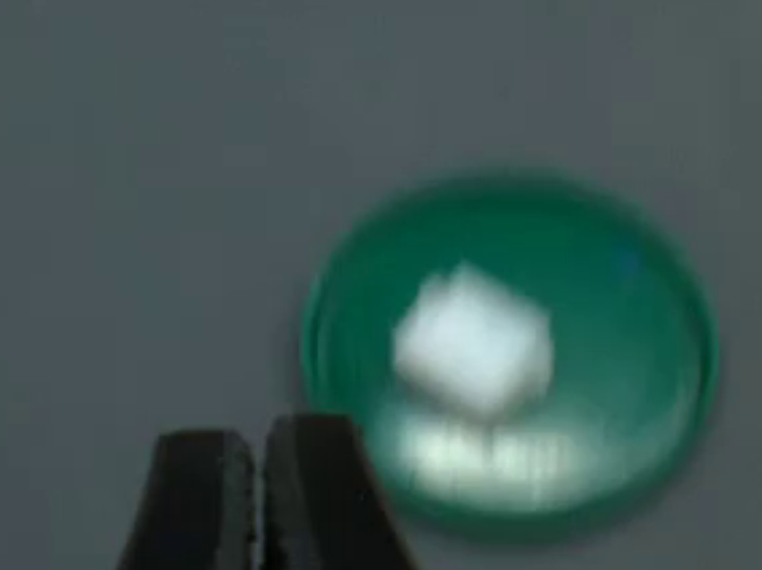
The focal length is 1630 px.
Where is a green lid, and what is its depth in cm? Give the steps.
Pixel: (631, 297)
Edges: (390, 205), (638, 499)
Size in pixels = √((638 − 390)² + (499 − 205)²) = 385 px
Actual size ≈ 8.3 cm
Distance from the camera = focal length × actual size ÷ size in pixels = 1630 × 8.3 ÷ 385 = 35.1 cm
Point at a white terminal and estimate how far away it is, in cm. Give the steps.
Pixel: (475, 342)
Edges: (410, 309), (546, 389)
Size in pixels = √((546 − 410)² + (389 − 309)²) = 158 px
Actual size ≈ 3.2 cm
Distance from the camera = focal length × actual size ÷ size in pixels = 1630 × 3.2 ÷ 158 = 33.0 cm
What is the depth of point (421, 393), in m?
0.34
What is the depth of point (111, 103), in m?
0.41
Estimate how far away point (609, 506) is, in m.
0.32
